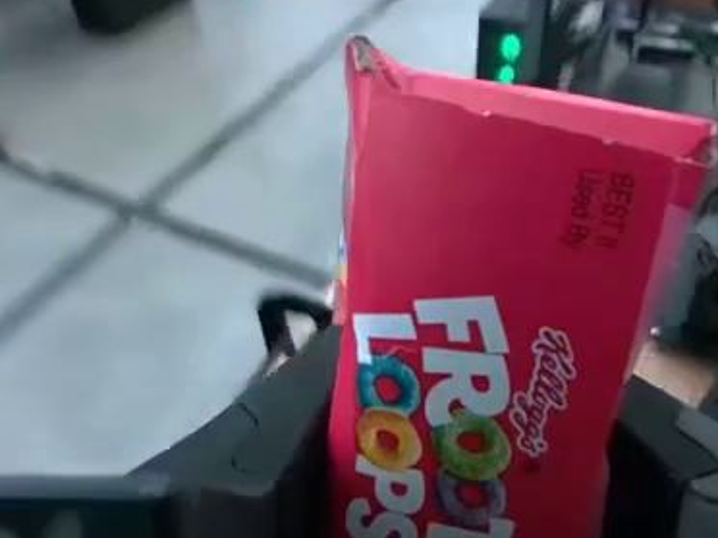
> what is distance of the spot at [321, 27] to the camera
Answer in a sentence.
The spot at [321, 27] has a depth from the camera of 3104mm.
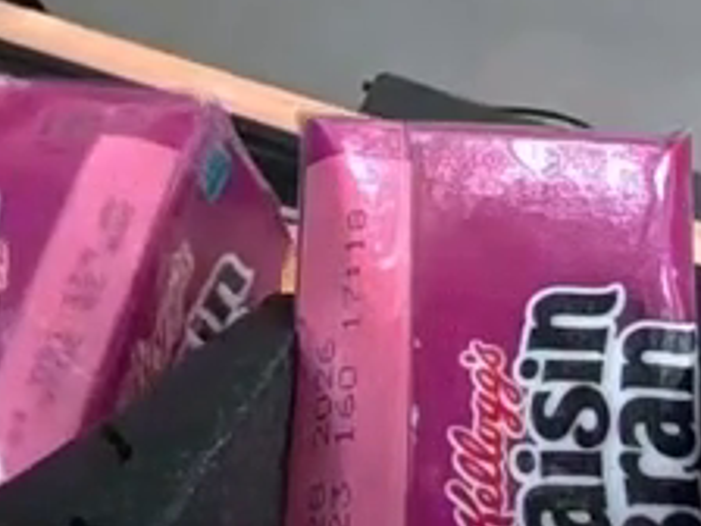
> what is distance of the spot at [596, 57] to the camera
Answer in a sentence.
The spot at [596, 57] has a depth from the camera of 1363mm.
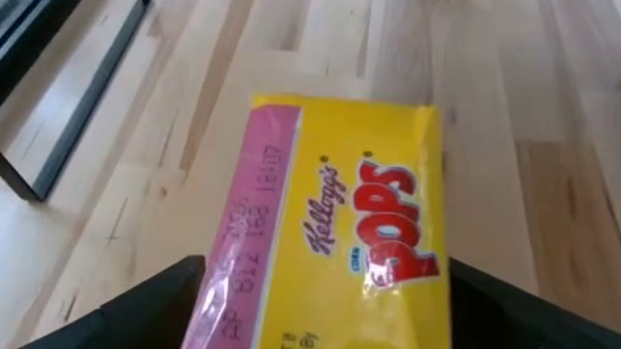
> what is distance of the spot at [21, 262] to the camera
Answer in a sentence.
The spot at [21, 262] has a depth from the camera of 200mm.
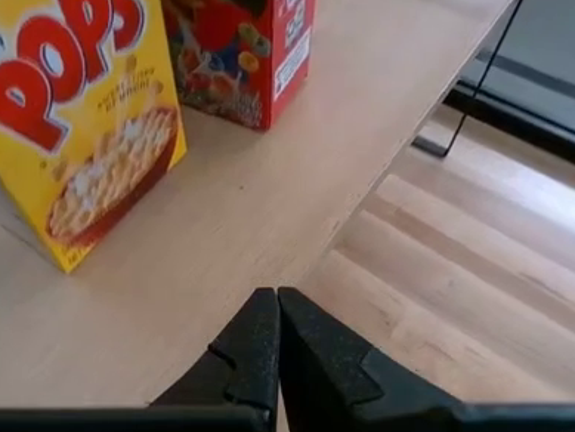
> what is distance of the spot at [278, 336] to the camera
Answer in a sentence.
The spot at [278, 336] has a depth from the camera of 80mm.
